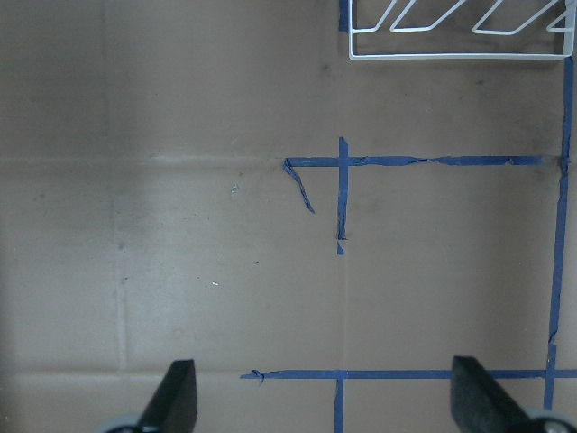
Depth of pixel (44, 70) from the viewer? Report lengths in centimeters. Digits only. 44.4
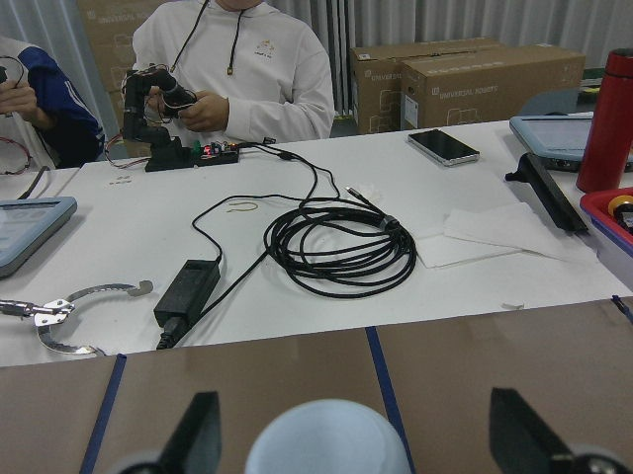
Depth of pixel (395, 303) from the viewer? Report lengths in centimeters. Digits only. 58.1
